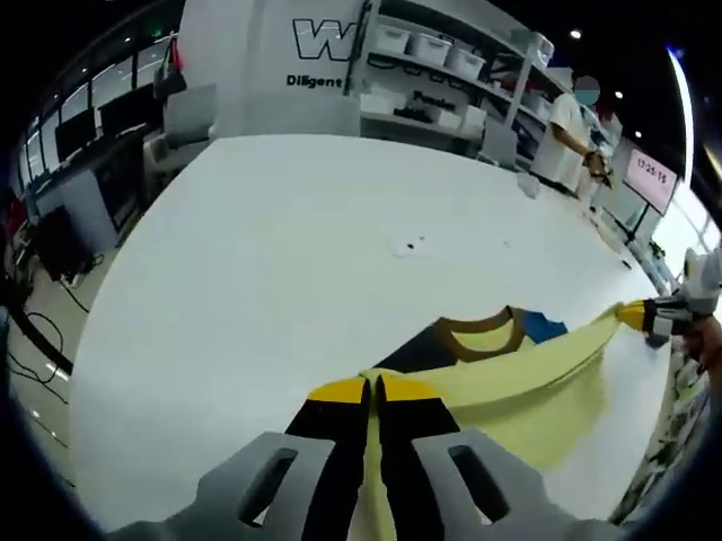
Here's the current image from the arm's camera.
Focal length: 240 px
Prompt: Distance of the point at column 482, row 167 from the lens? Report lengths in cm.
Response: About 82.2cm.

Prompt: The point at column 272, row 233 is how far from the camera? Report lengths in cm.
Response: About 31.7cm.

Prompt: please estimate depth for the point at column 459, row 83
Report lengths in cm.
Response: About 192.6cm.

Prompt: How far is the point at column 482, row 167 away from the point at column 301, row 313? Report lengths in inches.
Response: About 36.1in.

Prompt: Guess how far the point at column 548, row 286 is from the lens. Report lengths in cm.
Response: About 35.1cm.

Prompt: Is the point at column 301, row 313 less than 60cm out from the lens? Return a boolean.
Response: True

